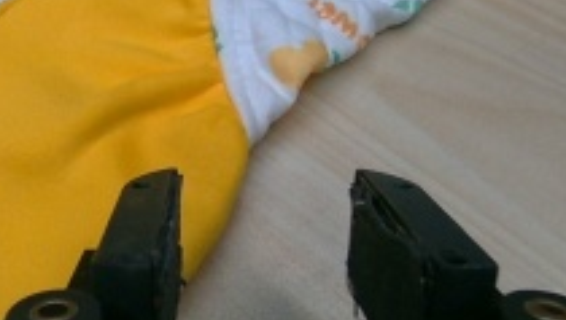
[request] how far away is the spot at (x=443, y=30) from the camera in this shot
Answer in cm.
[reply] around 17.8 centimeters
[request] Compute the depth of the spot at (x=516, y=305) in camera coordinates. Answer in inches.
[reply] around 2.8 inches
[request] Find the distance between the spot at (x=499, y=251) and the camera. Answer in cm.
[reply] around 13.7 centimeters
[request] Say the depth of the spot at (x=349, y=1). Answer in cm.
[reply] around 17.5 centimeters
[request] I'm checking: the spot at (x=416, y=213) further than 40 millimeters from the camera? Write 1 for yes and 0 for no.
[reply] 1
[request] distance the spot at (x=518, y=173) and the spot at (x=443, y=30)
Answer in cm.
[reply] around 5.0 centimeters
